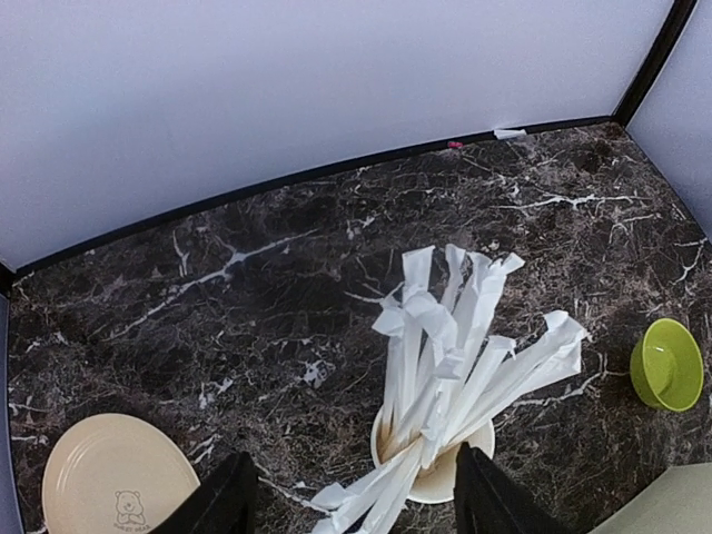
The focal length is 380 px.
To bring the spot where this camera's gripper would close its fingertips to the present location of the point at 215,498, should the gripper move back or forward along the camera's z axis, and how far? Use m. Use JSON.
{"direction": "back", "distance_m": 0.026}

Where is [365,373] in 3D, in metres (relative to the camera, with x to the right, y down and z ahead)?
(0.019, 0.104, 0.371)

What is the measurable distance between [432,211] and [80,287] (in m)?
0.465

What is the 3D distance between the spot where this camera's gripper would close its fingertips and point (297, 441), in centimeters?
27.3

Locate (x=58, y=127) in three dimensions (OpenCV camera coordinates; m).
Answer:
(-0.313, -0.153, 0.313)

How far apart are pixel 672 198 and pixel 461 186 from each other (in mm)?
437

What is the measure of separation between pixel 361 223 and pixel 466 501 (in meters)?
0.406

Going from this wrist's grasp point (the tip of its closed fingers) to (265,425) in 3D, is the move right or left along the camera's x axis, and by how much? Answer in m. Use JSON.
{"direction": "left", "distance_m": 0.081}

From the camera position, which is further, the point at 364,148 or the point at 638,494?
the point at 364,148

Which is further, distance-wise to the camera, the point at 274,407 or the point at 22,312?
the point at 22,312

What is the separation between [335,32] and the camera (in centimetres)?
35.6

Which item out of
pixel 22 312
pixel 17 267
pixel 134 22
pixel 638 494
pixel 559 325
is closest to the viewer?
pixel 559 325

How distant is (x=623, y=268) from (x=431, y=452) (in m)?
0.404

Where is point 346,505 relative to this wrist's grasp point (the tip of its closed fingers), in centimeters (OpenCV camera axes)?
(-0.2, 4.1, 4.0)

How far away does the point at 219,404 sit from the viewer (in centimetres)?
35.2

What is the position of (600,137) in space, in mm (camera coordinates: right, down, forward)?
(468, -242, 569)

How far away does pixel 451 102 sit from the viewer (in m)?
0.498

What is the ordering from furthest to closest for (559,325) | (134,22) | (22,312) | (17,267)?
(17,267) → (22,312) → (134,22) → (559,325)

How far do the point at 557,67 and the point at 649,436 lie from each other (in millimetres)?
547

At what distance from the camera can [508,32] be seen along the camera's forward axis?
1.349 feet

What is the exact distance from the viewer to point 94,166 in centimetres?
37.6

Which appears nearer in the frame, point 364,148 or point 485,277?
point 485,277

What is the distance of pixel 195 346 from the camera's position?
0.380m

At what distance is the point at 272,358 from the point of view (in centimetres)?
37.7

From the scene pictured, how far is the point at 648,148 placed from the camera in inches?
23.74

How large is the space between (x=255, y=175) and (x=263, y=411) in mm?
305

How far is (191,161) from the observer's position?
43.6cm
